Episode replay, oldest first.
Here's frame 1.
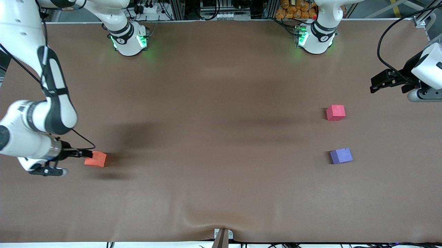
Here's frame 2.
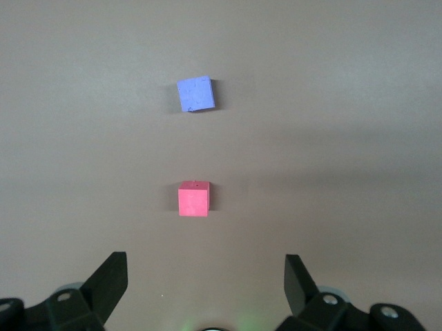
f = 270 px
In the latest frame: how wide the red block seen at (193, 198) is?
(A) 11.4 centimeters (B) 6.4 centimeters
B
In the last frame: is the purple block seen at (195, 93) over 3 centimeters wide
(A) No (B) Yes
B
